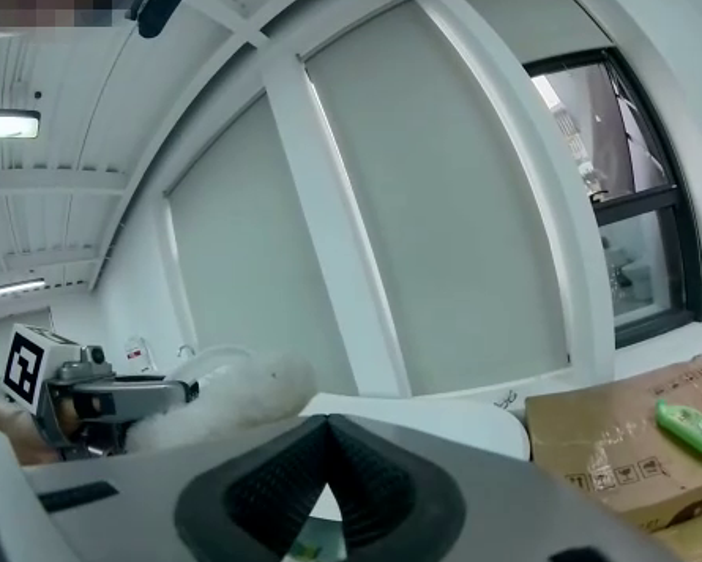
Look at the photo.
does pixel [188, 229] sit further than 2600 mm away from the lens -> no
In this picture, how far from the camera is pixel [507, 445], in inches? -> ~20.8 in
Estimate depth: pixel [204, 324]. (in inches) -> ~69.1 in
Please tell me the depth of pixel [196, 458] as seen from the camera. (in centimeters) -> ~5.6 cm
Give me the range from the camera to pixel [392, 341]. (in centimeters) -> ~107.2 cm
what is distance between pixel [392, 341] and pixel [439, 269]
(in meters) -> ~0.389 m
